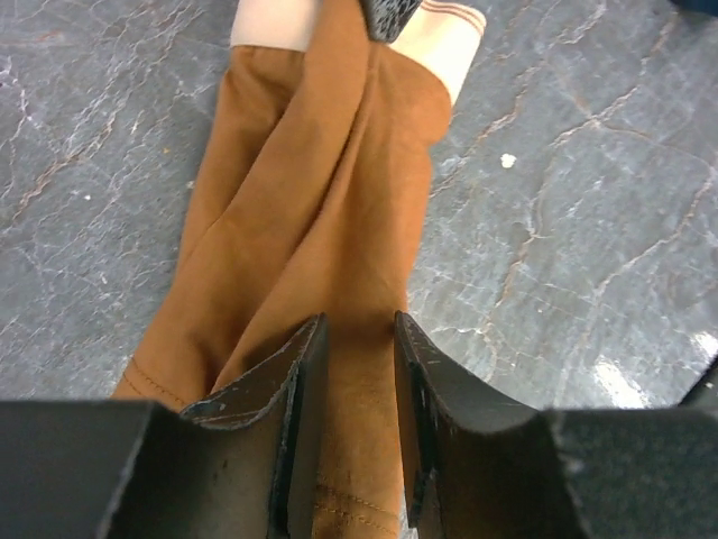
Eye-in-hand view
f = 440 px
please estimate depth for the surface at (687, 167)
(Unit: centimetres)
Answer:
Estimated at 23.1 cm.
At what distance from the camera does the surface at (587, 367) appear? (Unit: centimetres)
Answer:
Around 20.3 cm.
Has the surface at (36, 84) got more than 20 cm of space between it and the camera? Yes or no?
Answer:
No.
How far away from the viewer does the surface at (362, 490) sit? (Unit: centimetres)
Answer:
Looks like 15.2 cm.
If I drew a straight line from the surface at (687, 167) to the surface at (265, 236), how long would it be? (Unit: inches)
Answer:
Roughly 8.9 in.
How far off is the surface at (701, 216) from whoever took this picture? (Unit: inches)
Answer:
I'd estimate 9.1 in.
